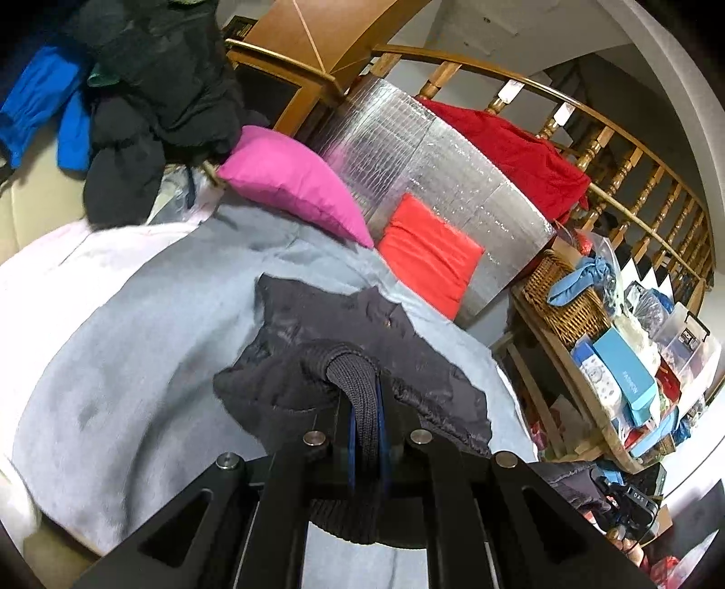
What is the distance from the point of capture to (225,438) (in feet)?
0.865

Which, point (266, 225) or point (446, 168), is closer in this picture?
point (266, 225)

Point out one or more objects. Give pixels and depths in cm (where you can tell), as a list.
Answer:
- silver foil mat (425,168): 94.7 cm
- dark puffer jacket (363,345)
- orange-red cushion (430,258): 97.5 cm
- pink pillow (295,181): 47.6 cm
- grey blanket (150,345): 26.7 cm
- wicker basket (575,321): 80.6 cm

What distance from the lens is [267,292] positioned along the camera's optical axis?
16.96 inches

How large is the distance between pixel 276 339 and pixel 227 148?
0.416 meters

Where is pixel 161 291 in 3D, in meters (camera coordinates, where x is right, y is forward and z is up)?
(-0.295, 0.329, 0.030)

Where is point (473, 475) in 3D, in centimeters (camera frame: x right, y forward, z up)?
(3.1, 6.4, -4.6)

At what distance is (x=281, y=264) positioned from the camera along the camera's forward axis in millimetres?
563

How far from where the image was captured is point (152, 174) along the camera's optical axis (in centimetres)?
30.9

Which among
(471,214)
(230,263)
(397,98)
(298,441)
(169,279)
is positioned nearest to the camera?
(298,441)

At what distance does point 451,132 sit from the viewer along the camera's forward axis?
2.811ft

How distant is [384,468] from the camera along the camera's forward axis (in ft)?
0.223

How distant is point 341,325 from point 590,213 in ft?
4.763

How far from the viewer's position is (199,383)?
0.935 feet

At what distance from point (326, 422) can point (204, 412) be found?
260mm

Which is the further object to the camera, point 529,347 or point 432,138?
point 529,347

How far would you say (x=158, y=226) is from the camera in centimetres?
39.6

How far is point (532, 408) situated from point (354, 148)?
1328 mm
